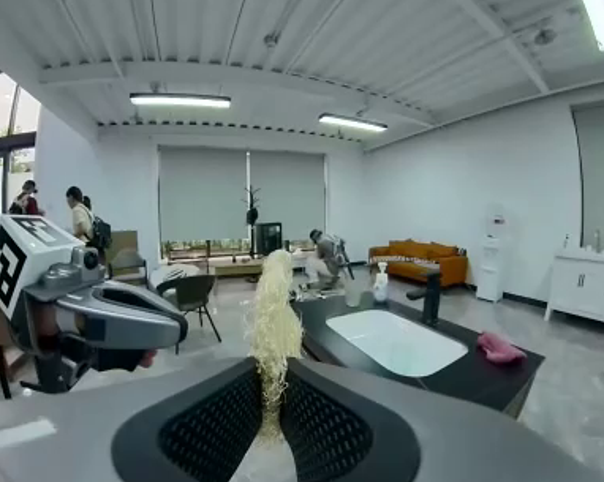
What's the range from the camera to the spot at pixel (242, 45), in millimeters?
1936 millimeters
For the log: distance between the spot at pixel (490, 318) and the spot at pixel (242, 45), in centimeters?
396.9 centimeters
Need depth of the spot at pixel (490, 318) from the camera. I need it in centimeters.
235.2 centimeters
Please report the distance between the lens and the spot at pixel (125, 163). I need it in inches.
139.1 inches
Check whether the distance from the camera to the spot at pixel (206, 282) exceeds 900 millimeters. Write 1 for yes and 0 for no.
1
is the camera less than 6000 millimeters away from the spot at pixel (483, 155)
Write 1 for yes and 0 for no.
1
